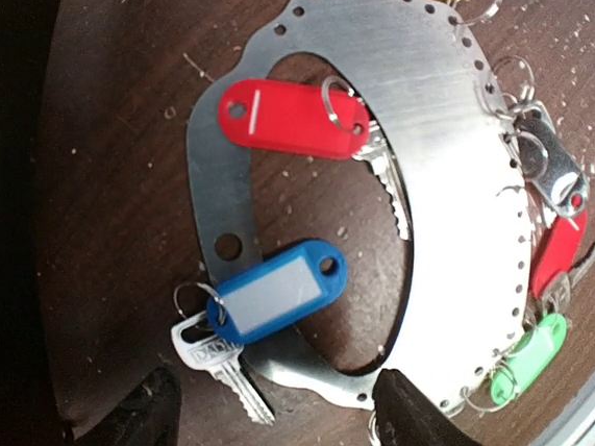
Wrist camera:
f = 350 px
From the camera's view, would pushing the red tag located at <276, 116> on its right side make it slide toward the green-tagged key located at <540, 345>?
no

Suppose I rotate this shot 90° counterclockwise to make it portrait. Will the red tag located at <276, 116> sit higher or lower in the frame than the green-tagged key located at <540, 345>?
lower

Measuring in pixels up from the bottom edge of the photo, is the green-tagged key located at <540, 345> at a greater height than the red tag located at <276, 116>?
no

